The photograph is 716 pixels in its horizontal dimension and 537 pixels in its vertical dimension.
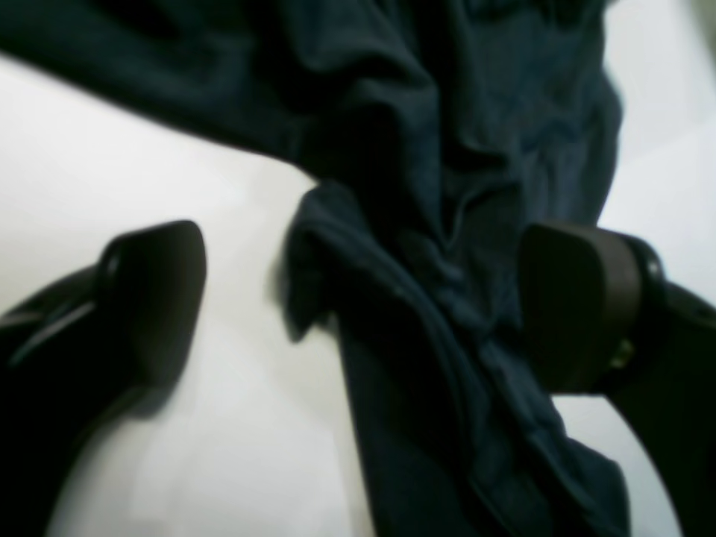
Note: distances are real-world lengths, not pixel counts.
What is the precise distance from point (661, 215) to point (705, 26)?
390mm

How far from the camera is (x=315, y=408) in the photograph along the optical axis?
12.3cm

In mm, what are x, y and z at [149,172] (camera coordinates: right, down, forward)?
(-54, -25, 107)

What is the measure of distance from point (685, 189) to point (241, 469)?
0.433 meters

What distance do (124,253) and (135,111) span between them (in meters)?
0.062

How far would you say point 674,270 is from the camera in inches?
12.26

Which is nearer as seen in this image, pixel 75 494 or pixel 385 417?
pixel 75 494

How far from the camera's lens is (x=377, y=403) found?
113mm

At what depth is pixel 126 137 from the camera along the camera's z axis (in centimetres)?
10.4

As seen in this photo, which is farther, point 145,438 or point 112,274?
point 145,438

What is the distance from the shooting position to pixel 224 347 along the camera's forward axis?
0.112 meters

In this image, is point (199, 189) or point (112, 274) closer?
point (112, 274)

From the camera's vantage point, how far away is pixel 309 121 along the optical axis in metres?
0.114

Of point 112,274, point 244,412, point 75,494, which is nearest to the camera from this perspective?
point 112,274

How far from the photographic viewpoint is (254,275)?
0.389ft

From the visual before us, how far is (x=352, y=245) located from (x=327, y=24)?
0.210 ft

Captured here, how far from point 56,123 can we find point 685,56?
0.573 m

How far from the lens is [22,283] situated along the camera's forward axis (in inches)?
3.53

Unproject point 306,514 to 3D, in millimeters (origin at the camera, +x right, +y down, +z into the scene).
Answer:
(-15, 72, 118)

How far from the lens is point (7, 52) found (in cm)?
9.2

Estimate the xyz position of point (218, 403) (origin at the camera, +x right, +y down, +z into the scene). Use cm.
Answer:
(-3.8, 3.6, 10.9)

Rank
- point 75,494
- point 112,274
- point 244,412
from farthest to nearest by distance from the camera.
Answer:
point 244,412, point 75,494, point 112,274
